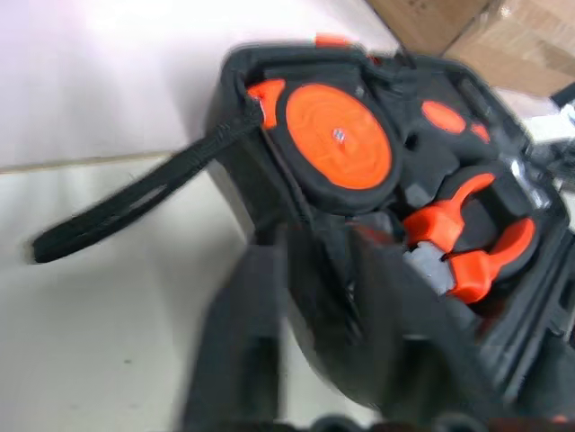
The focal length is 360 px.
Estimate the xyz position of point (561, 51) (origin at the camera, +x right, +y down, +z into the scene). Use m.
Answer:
(0.341, -0.206, 0.439)

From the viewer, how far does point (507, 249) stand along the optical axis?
0.160 metres

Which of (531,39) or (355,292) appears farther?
(531,39)

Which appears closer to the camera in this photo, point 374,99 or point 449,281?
point 449,281

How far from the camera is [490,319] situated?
13.4 cm

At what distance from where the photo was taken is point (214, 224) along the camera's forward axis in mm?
128

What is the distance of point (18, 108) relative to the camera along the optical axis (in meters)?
0.113

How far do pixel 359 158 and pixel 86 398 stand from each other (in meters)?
0.106

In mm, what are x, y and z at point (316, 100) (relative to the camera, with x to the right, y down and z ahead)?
(11, -42, 129)

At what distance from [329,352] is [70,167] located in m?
0.097

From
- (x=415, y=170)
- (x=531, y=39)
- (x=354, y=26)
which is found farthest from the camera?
(x=531, y=39)

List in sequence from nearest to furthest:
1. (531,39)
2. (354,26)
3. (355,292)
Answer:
(355,292) < (354,26) < (531,39)

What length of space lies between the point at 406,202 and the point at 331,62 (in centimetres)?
6.5

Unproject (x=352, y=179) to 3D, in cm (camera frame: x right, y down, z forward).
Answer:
(2.2, -1.3, 12.1)

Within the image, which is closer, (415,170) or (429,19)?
(415,170)

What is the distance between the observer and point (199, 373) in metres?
0.061

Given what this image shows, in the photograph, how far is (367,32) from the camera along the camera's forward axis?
313 mm

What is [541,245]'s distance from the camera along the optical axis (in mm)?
185

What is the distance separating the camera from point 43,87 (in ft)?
0.395

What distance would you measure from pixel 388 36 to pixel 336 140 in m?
0.276

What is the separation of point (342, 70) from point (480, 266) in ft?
0.318

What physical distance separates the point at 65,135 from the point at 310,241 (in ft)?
0.284

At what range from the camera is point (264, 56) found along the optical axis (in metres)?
0.126
